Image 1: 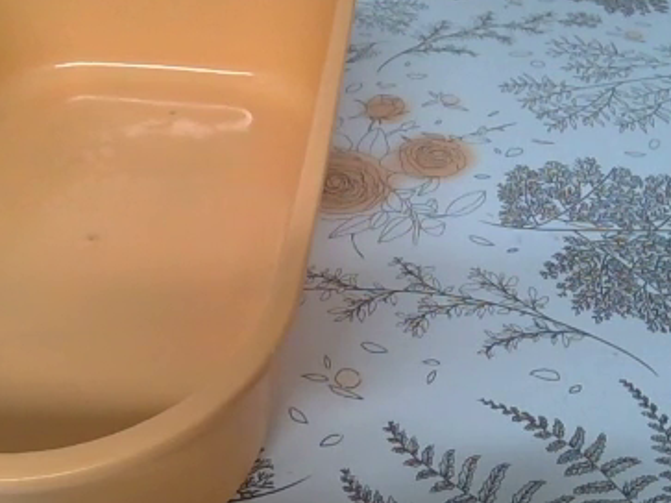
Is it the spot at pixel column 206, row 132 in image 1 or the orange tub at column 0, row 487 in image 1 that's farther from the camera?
spot at pixel column 206, row 132 in image 1
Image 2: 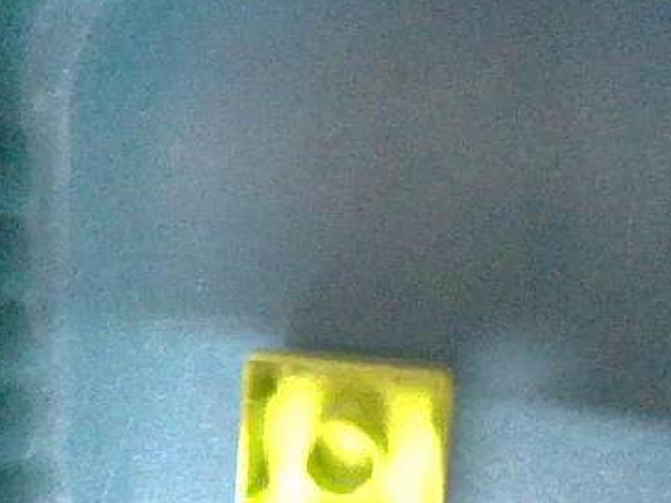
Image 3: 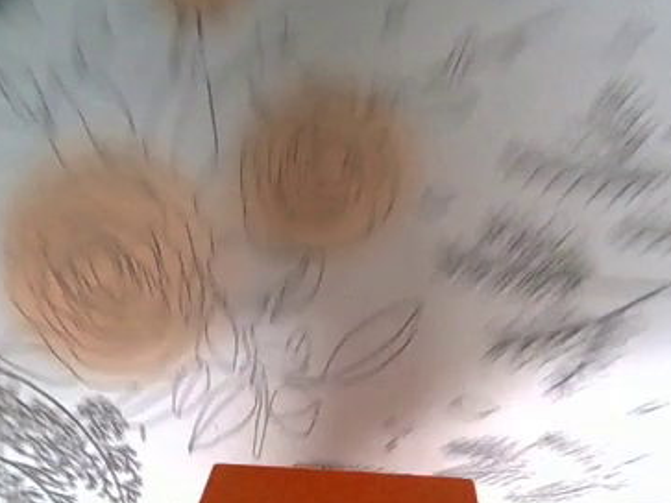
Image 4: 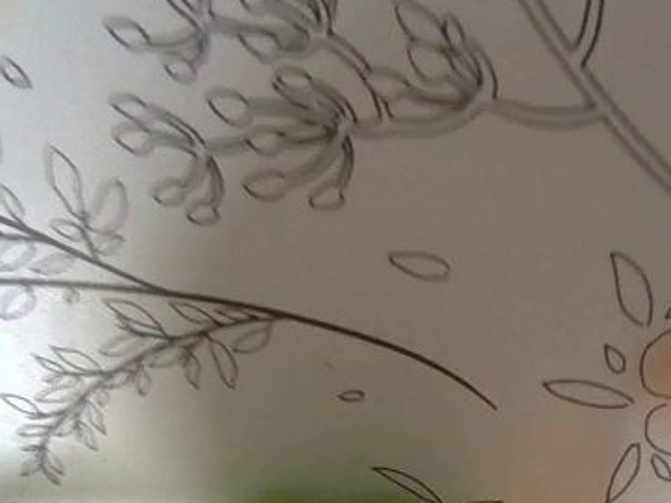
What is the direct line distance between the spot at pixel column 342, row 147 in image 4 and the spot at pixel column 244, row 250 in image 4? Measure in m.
0.016
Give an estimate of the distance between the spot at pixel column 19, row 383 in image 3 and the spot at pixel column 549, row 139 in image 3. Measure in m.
0.105
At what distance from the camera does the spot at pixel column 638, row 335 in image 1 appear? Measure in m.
0.226
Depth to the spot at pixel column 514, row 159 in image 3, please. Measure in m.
0.119
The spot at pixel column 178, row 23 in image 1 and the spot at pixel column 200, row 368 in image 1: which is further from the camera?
spot at pixel column 178, row 23 in image 1
